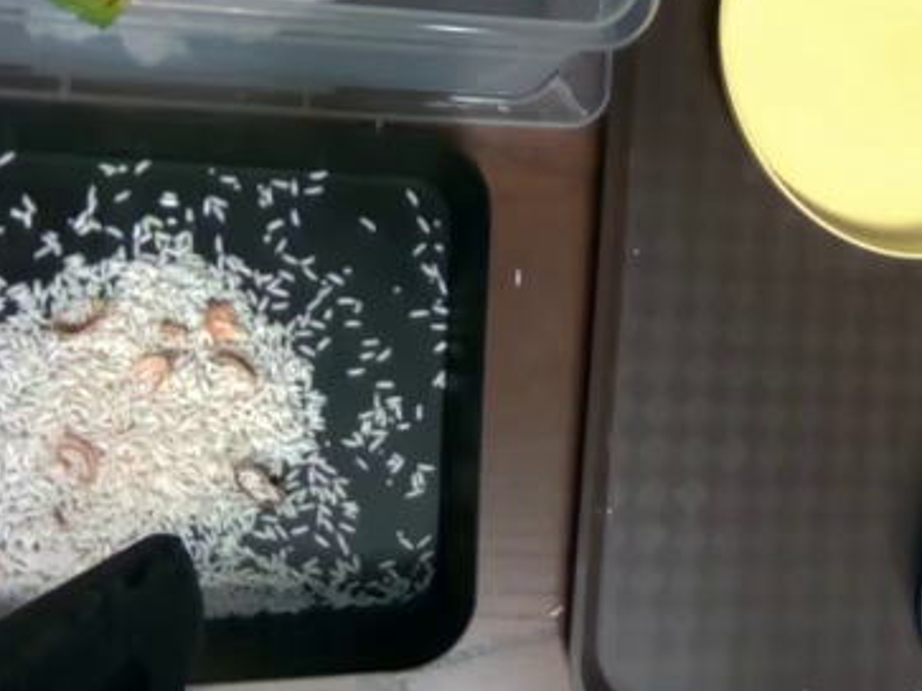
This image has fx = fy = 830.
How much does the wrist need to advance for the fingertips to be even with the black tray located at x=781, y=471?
21.7 centimeters from the fingertips.
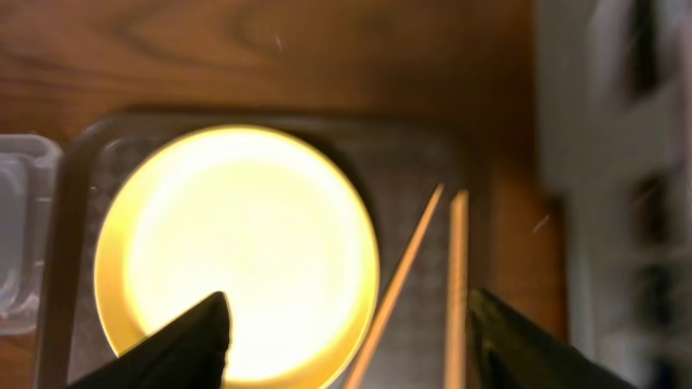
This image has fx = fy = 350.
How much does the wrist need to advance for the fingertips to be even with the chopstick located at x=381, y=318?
10.9 centimeters from the fingertips.
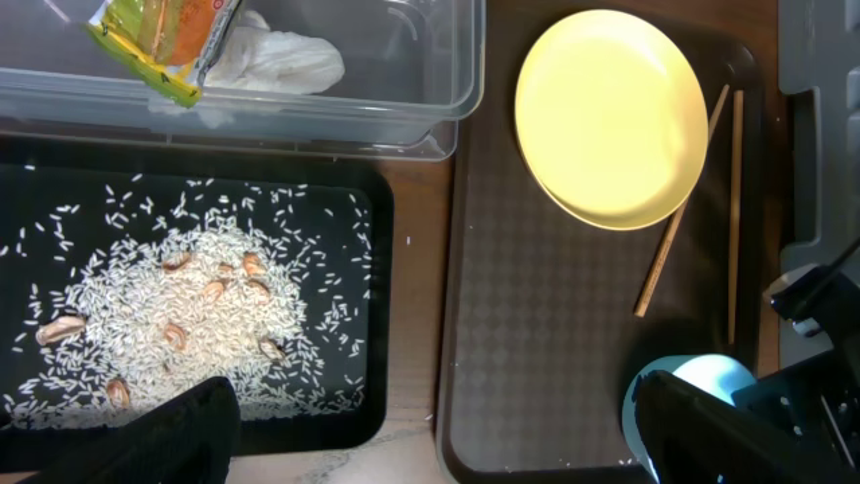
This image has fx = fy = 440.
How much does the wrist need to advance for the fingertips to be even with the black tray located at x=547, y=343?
21.7 centimeters from the fingertips.
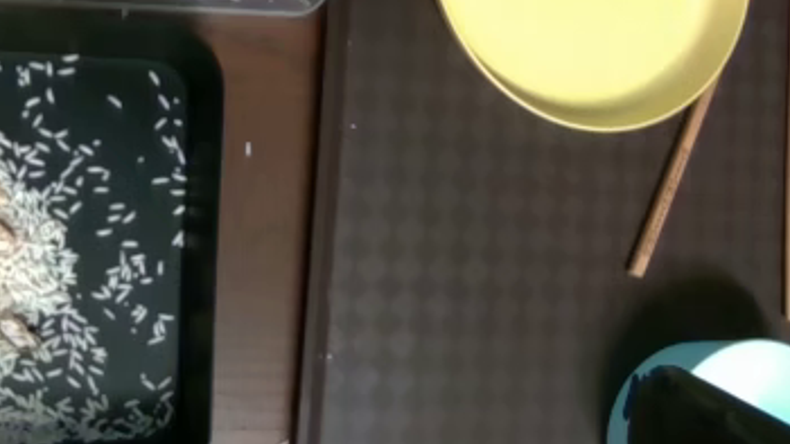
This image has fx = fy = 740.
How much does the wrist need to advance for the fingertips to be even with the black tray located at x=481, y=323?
21.7 centimeters from the fingertips.
